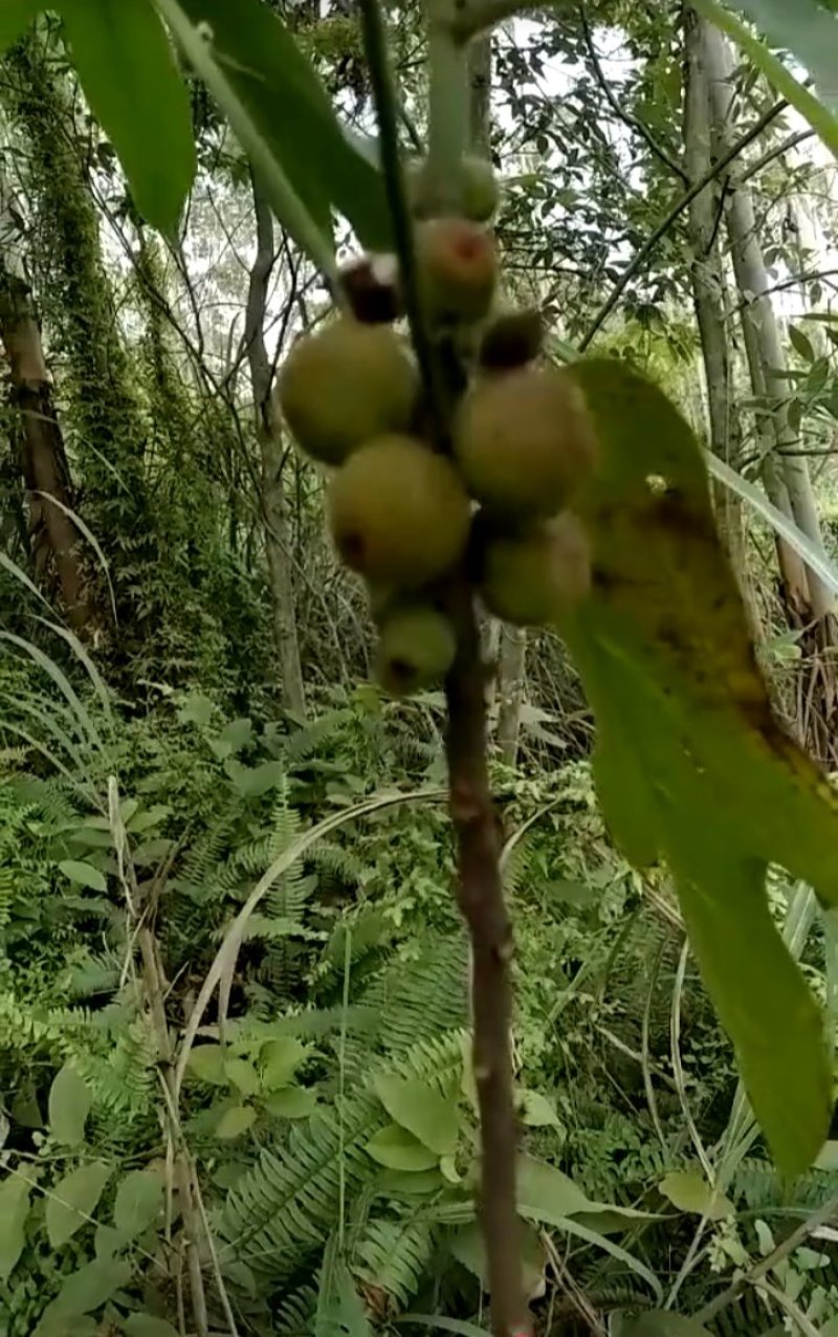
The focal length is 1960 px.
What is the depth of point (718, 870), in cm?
22.8
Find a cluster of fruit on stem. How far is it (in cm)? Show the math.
Location: (463, 473)
Endpoints: (419, 163), (442, 677)
Span in pixels = sqrt((442 - 419)^2 + (677 - 163)^2) = 515 px
Physical span: about 5.2 cm
Distance from the camera = focal length * physical span / span in pixels = 1960 * 5.2 / 515 = 19.8 cm
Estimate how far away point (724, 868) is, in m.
0.227
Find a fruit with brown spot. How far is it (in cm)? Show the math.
Location: (524, 440)
Endpoints: (517, 514), (531, 367)
Span in pixels = sqrt((531 - 517)^2 + (514 - 367)^2) = 148 px
Physical span: about 1.5 cm
Distance from the camera = focal length * physical span / span in pixels = 1960 * 1.5 / 148 = 19.9 cm
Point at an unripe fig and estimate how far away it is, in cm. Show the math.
Location: (398, 512)
Endpoints: (373, 441), (424, 583)
Span in pixels = sqrt((424 - 373)^2 + (583 - 441)^2) = 151 px
Physical span: about 1.5 cm
Distance from the camera = focal length * physical span / span in pixels = 1960 * 1.5 / 151 = 19.5 cm
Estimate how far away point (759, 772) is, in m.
0.214
